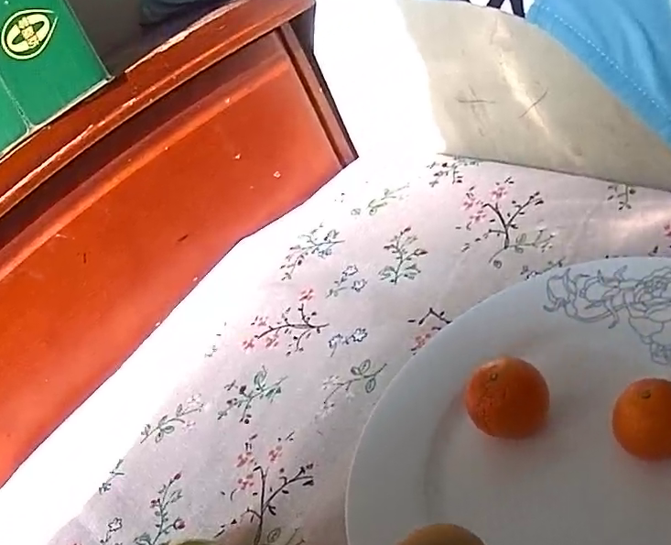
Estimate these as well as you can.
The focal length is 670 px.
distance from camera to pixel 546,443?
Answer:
It's 24.6 cm away.
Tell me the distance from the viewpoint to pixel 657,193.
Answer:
Maybe 33.2 cm.
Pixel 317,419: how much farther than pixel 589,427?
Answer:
8.2 cm more distance.
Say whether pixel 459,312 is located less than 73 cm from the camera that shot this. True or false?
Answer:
True.
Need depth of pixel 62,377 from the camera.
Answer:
Looks like 44.9 cm.
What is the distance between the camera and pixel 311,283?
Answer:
42.4 cm from the camera.
